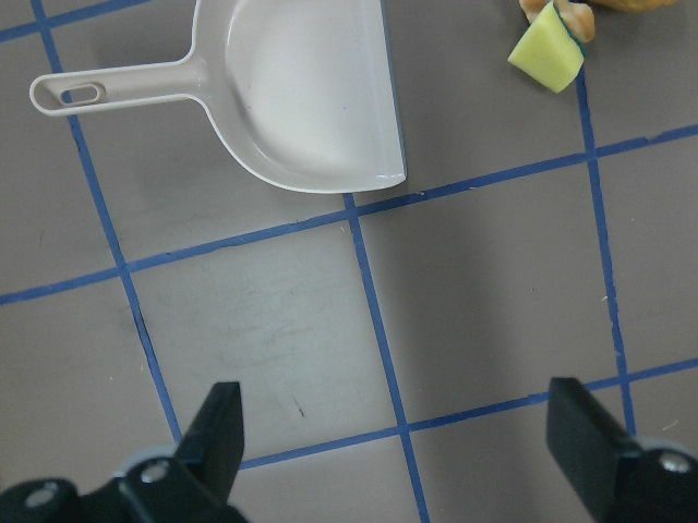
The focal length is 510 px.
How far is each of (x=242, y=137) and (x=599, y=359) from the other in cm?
42.5

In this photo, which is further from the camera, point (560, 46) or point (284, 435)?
point (284, 435)

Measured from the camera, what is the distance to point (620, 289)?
517 millimetres

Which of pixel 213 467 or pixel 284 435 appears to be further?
pixel 284 435

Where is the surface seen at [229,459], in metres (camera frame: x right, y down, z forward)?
(-0.032, 0.050, 0.127)

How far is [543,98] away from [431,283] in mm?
207

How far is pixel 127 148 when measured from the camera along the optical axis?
49.5 centimetres

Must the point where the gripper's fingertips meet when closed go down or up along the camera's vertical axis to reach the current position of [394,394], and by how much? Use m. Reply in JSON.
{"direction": "down", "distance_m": 0.105}

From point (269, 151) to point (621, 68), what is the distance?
34.1 centimetres

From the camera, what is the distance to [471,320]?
0.525 m

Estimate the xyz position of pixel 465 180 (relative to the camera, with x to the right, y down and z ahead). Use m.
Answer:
(0.105, -0.078, 0.498)

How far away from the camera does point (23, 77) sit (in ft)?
1.585

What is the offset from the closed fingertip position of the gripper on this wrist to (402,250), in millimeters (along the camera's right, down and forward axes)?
(34, -49, 353)

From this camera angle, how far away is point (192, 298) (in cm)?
52.4

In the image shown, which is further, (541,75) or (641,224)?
(641,224)

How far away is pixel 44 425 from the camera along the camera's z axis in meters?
0.553

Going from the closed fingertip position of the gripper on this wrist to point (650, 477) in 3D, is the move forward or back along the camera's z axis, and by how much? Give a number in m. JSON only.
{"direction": "back", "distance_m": 0.068}

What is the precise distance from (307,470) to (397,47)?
448mm

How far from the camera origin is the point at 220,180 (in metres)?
0.501

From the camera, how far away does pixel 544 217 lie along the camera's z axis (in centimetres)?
50.4

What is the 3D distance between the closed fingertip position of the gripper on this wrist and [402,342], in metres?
0.377

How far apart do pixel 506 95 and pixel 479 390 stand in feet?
0.985

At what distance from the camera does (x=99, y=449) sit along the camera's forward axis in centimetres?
55.8

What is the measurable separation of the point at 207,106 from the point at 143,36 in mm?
120

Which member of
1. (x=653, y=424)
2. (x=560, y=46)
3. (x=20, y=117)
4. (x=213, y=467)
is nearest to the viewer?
(x=213, y=467)

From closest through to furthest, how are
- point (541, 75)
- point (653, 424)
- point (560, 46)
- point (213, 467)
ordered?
point (213, 467)
point (560, 46)
point (541, 75)
point (653, 424)

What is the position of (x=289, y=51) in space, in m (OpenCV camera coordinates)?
(-0.063, -0.194, 0.473)
